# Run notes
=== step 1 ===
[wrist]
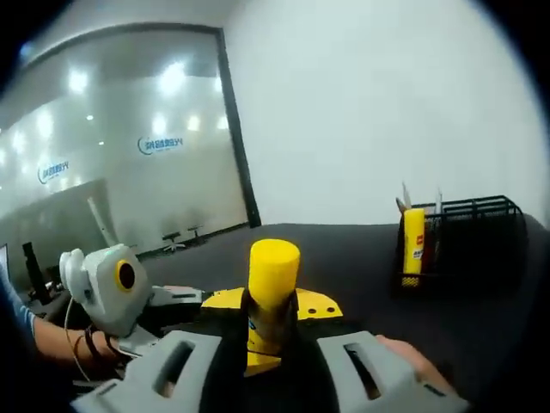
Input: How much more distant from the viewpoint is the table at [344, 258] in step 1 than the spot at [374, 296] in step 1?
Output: Approx. 0.155 m.
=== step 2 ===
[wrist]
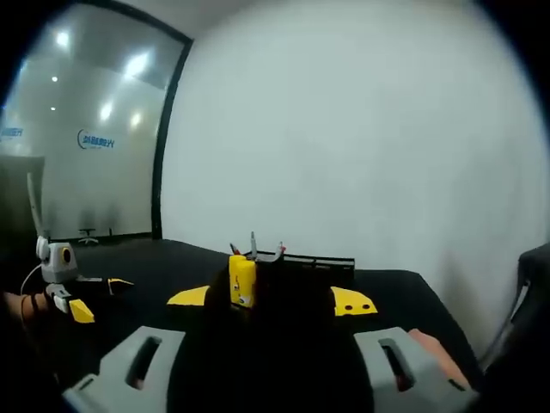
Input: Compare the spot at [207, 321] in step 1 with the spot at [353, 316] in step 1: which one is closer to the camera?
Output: The spot at [207, 321] in step 1.
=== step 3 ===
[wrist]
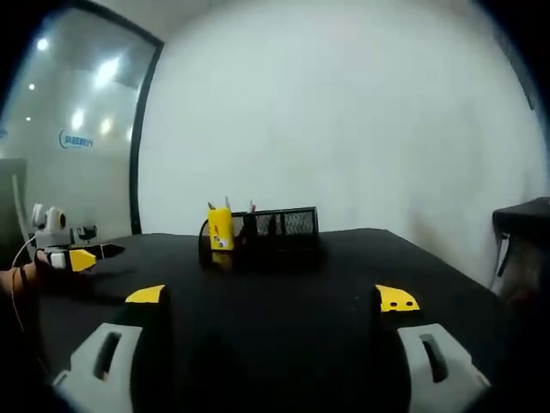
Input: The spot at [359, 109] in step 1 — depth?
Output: Approx. 0.479 m.
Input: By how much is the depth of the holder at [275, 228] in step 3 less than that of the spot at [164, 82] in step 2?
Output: 0.473 m.
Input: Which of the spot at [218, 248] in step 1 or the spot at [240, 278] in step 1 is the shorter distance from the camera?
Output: The spot at [240, 278] in step 1.
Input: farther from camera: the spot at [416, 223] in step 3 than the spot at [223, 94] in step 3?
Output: No.
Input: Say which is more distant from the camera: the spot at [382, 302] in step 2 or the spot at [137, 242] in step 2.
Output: The spot at [137, 242] in step 2.
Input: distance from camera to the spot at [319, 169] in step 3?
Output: Approx. 0.606 m.
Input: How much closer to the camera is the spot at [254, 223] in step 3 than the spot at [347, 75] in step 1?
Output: 0.072 m.
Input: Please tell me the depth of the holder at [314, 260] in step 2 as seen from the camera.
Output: Approx. 0.334 m.
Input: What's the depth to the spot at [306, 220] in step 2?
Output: Approx. 0.585 m.
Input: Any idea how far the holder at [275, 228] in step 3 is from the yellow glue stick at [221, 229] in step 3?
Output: Approx. 0.113 m.
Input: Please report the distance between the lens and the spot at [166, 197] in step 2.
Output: Approx. 0.904 m.
